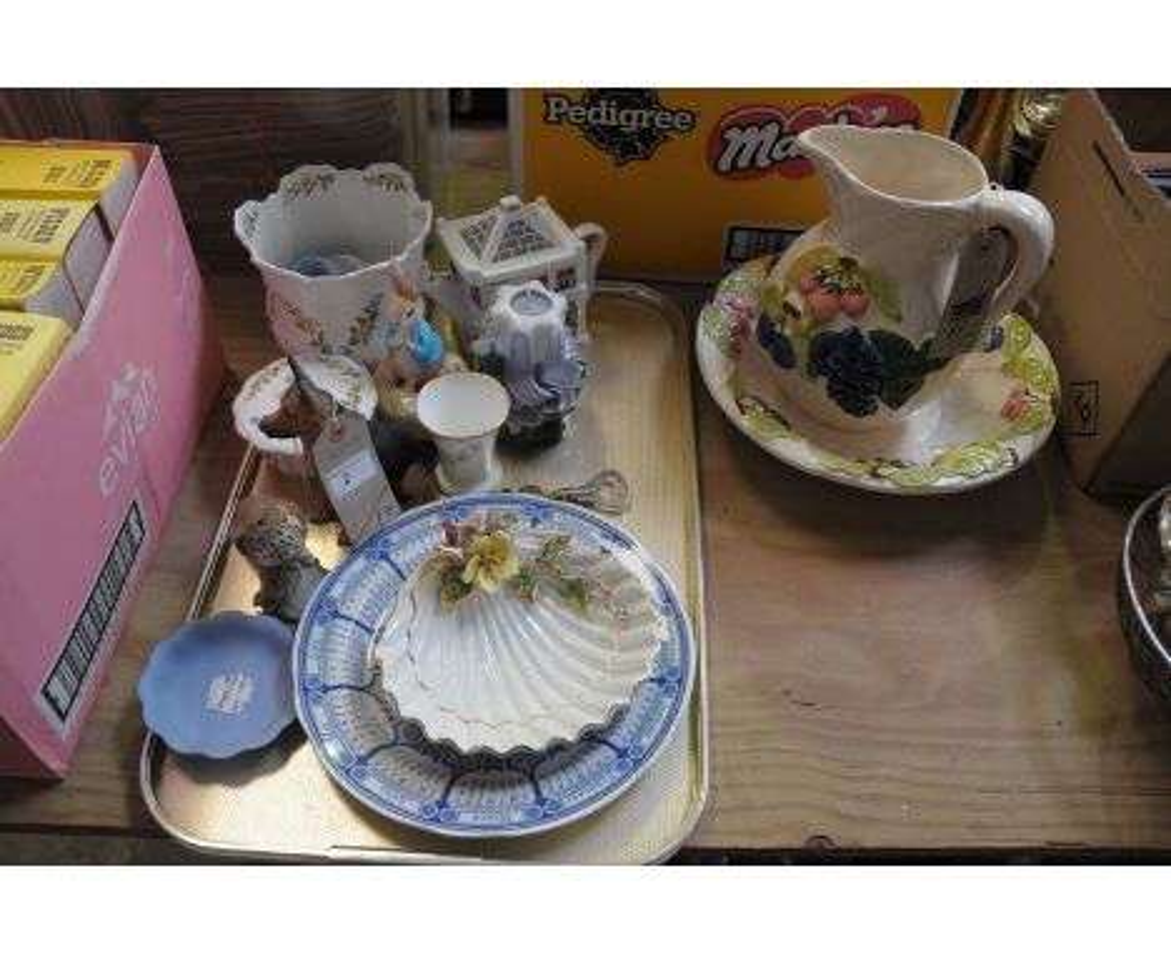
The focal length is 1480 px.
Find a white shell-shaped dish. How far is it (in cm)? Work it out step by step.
Pixel: (519, 659)
Edge pixels: (381, 679), (664, 636)
Size in pixels = sqrt((664 - 381)**2 + (679 - 636)**2) = 286 px
Real size ~ 18.8 cm
Distance = focal length * real size / size in pixels = 1480 * 18.8 / 286 = 97.3 cm
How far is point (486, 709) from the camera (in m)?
0.96
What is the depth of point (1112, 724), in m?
0.98
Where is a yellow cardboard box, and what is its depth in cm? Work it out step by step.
Pixel: (691, 168)
Edge pixels: (516, 183), (952, 123)
Size in pixels = sqrt((952 - 516)**2 + (183 - 123)**2) = 440 px
Real size ~ 35.0 cm
Distance = focal length * real size / size in pixels = 1480 * 35.0 / 440 = 117.7 cm
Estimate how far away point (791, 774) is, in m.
0.96
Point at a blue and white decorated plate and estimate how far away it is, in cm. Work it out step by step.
Pixel: (444, 769)
Edge pixels: (294, 664), (674, 729)
Size in pixels = sqrt((674 - 294)**2 + (729 - 664)**2) = 386 px
Real size ~ 24.5 cm
Distance = focal length * real size / size in pixels = 1480 * 24.5 / 386 = 93.9 cm
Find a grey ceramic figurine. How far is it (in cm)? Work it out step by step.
Pixel: (534, 361)
Edge pixels: (521, 286), (549, 444)
Size in pixels = sqrt((549 - 521)**2 + (444 - 286)**2) = 160 px
Real size ~ 11.4 cm
Distance = focal length * real size / size in pixels = 1480 * 11.4 / 160 = 105.5 cm
